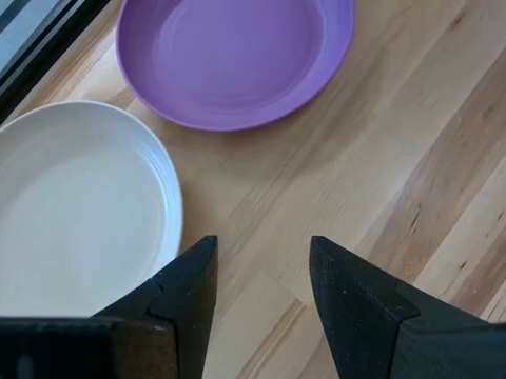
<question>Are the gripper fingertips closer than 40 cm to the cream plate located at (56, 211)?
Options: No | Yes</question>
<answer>Yes</answer>
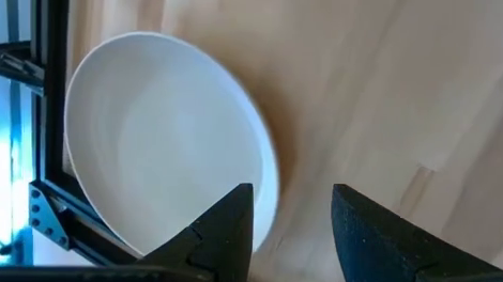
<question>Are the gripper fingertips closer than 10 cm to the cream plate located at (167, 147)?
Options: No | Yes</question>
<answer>No</answer>
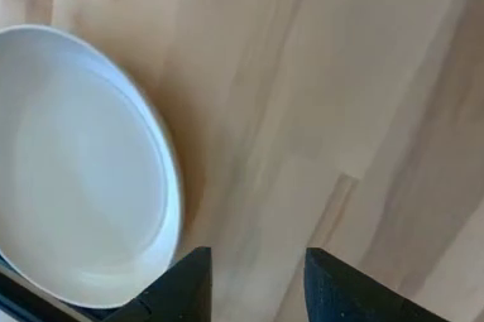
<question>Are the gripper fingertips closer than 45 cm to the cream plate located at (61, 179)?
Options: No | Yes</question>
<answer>Yes</answer>
